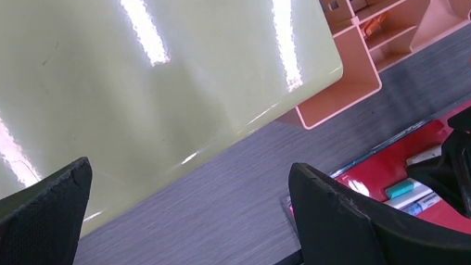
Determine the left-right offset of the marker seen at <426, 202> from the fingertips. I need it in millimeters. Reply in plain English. Seen from the wrist camera, the marker seen at <426, 202> is offset from the fingertips by 264 millimeters to the right.
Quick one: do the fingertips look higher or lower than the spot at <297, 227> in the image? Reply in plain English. The fingertips are higher in the image.
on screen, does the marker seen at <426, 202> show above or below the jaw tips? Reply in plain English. The marker seen at <426, 202> appears below the jaw tips in the image.
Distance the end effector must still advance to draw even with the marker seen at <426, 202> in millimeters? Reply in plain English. For the fingertips to be even with the marker seen at <426, 202>, the arm must advance 109 millimeters.
